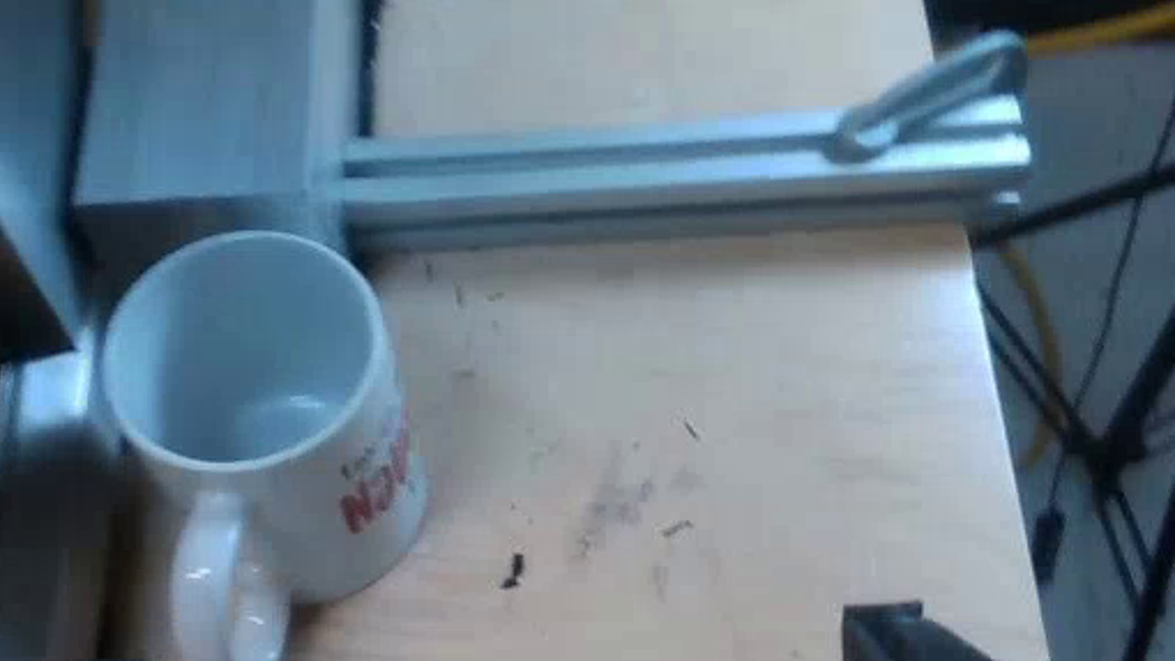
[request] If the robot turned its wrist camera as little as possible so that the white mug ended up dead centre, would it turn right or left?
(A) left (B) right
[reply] (A)
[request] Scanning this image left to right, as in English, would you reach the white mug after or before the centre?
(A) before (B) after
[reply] (A)
